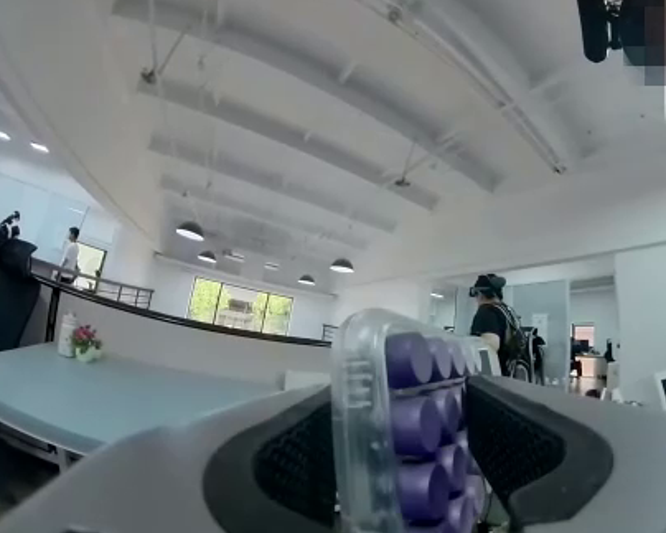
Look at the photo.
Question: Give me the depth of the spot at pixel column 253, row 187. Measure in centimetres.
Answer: roughly 519.0 cm

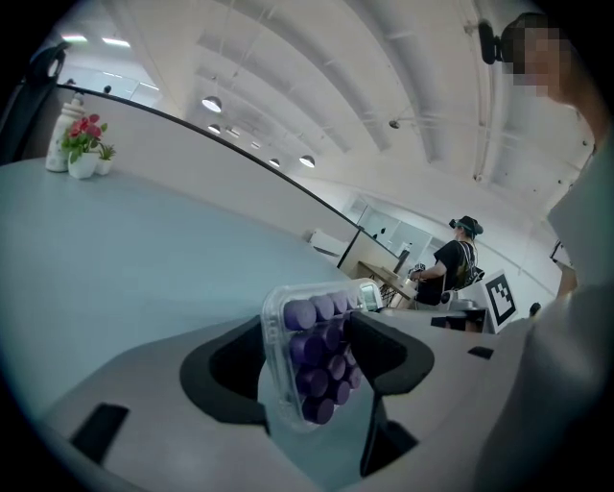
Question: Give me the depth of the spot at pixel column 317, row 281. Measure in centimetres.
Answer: roughly 41.9 cm

